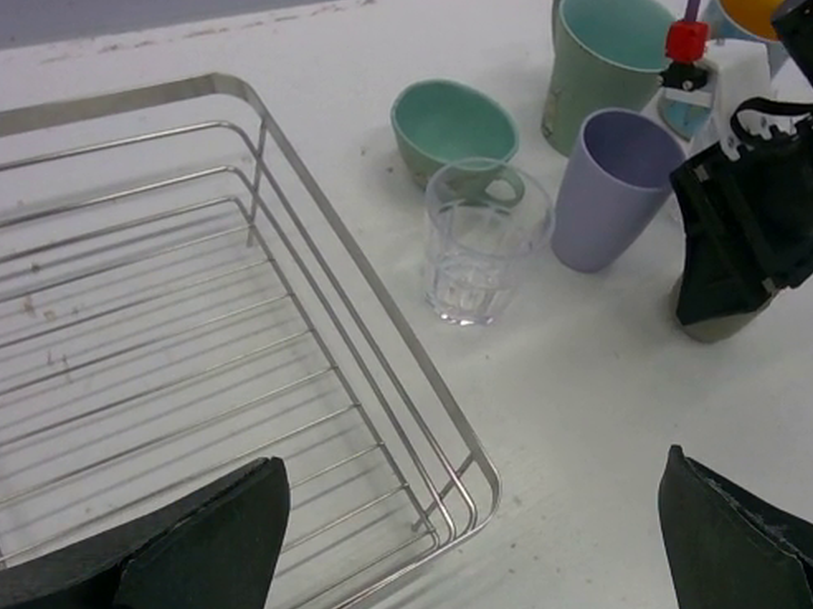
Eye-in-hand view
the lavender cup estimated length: 4.7 inches
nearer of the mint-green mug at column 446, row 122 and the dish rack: The dish rack
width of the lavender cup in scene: 2.6 inches
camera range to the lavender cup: 18.5 inches
